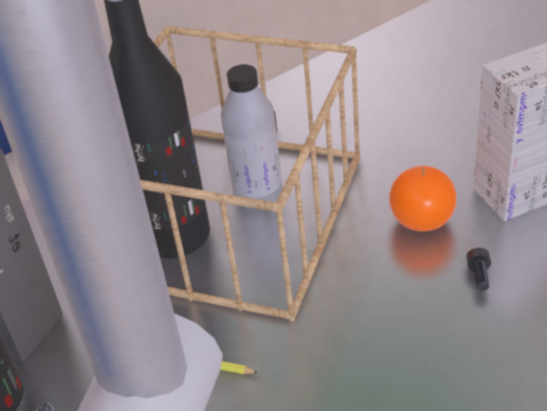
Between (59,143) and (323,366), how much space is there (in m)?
0.436

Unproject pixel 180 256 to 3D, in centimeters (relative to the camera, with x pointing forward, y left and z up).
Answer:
(85.7, 8.6, -4.7)

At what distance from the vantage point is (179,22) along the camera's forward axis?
2.905 m

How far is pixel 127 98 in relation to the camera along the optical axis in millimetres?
815

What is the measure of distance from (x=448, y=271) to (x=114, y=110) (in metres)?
0.505

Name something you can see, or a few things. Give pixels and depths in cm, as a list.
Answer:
- bolt (479, 266): 87.5 cm

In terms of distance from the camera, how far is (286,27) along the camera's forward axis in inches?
111.30

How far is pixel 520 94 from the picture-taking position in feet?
2.733

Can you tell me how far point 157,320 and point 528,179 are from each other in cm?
48.2

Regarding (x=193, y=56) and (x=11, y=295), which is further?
(x=193, y=56)

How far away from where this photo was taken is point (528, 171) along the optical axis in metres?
0.905

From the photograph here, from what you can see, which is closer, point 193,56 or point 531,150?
point 531,150

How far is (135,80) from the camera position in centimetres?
80.9

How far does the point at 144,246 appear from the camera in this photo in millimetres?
530

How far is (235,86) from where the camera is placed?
89.6cm

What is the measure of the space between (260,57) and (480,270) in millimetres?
318

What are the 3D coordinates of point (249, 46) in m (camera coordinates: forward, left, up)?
(2.770, 0.073, 0.474)

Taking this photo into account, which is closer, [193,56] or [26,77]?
[26,77]
